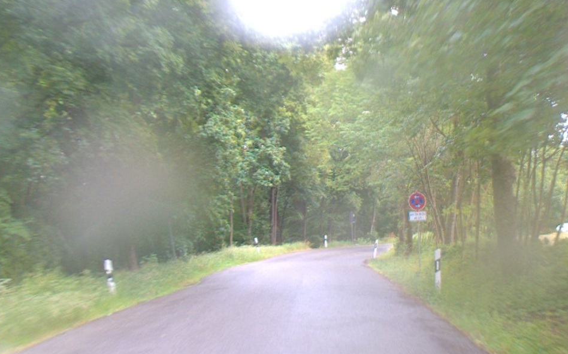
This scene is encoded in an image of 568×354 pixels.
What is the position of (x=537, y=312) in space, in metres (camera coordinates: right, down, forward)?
(4.53, 2.31, 17.15)

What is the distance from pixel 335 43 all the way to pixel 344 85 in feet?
109

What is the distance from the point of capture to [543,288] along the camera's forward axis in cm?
1750

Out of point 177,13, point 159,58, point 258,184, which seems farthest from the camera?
point 258,184

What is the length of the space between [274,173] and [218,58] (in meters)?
39.4

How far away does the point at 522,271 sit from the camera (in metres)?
20.1

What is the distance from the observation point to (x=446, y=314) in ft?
53.9

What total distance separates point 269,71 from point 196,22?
4263mm

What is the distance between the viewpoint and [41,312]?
15.0 metres

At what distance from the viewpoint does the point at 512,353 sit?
38.7ft

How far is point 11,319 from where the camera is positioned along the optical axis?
13978 mm

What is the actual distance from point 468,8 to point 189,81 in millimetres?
19627

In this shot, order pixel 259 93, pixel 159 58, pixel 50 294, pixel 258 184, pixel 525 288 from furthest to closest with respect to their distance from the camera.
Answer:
pixel 258 184, pixel 259 93, pixel 159 58, pixel 525 288, pixel 50 294

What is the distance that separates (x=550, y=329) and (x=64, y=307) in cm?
759

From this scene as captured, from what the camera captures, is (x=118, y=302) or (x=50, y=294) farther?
(x=118, y=302)

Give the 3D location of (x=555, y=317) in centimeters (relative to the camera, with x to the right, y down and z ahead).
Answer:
(459, 227, 1621)

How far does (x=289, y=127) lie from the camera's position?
71.9 m

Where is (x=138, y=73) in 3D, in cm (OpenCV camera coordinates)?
(-461, -312, 3091)

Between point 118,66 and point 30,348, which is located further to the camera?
point 118,66

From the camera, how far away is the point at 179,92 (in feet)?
97.9

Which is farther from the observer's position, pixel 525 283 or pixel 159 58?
pixel 159 58

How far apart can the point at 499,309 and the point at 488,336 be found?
4455 millimetres

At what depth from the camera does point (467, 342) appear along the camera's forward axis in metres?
12.6
